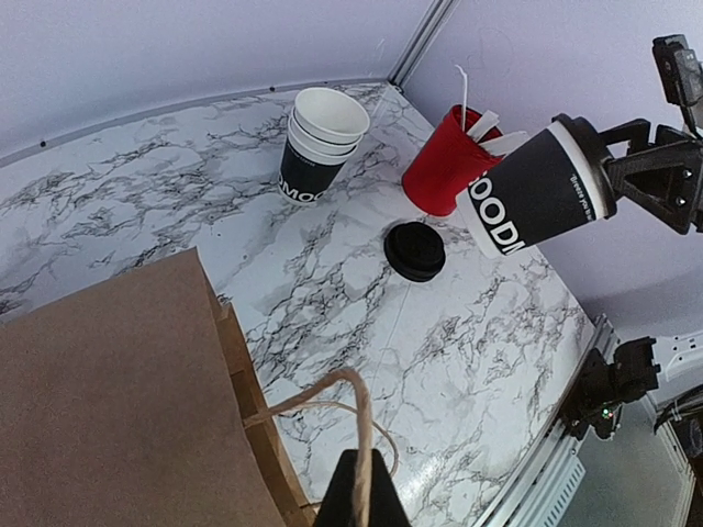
Measured in 3D, the distance from the point at 357,97 to the point at 163,195 is 447 millimeters.
In this photo, of the point at 269,150 and the point at 357,97, the one closer to the camera is the point at 269,150.
The point at 163,195 is at a depth of 414 millimeters.
Looking through the camera, the point at 469,338 is about 493 millimeters away.
The photo places the point at 395,443 at a depth of 377 millimeters.
From the viewpoint of this photo, the point at 268,147 is 524 millimeters away.
From the lens, the point at 155,237 is about 385 millimeters away.
